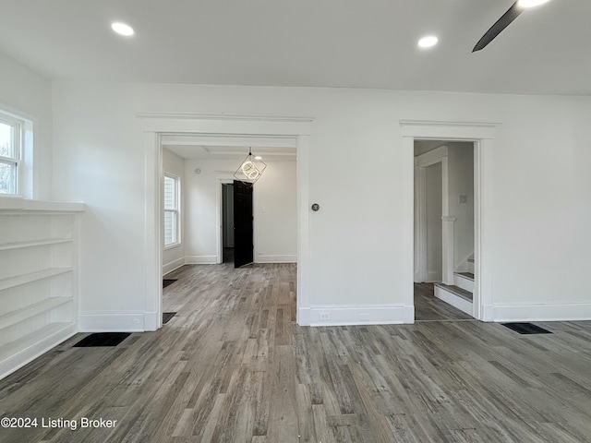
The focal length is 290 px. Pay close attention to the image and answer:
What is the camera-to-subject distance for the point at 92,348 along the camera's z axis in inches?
107

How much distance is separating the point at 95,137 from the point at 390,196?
10.8 ft

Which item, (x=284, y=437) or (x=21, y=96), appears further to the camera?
(x=21, y=96)

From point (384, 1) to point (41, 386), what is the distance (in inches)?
143

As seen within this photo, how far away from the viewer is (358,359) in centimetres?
249

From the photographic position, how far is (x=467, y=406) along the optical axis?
1.87 meters

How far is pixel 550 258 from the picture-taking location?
3395 millimetres

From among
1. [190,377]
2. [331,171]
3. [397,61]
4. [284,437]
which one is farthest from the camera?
[331,171]

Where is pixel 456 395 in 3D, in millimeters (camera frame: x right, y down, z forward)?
(1111, 1200, 1986)

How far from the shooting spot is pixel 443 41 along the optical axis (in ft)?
7.74

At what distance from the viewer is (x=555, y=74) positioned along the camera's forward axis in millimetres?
2895

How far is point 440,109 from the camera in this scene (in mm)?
3293

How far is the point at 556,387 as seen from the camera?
2.07m

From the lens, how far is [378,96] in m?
3.26

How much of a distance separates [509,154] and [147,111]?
4124mm

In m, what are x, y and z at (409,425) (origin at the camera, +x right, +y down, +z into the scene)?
(0.67, 1.20, 1.70)

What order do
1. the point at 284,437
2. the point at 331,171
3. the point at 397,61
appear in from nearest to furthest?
the point at 284,437 < the point at 397,61 < the point at 331,171

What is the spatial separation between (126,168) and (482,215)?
13.3 feet

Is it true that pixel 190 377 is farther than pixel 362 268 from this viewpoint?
No

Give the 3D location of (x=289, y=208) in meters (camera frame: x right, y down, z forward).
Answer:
(-0.16, -0.36, 7.67)

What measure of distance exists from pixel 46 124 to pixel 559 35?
4735mm

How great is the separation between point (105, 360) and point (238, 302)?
1.88 metres
